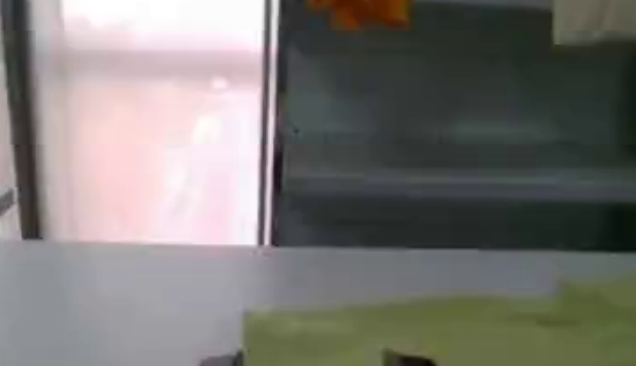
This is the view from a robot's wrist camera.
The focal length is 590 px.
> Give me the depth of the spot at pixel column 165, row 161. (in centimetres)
approx. 171 centimetres
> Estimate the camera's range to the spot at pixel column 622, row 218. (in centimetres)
approx. 160 centimetres
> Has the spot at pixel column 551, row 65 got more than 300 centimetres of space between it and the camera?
nope
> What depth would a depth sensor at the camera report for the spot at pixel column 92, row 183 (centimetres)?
approx. 172 centimetres
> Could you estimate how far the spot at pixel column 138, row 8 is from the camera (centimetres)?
approx. 160 centimetres
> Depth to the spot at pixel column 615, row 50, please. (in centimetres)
approx. 154 centimetres
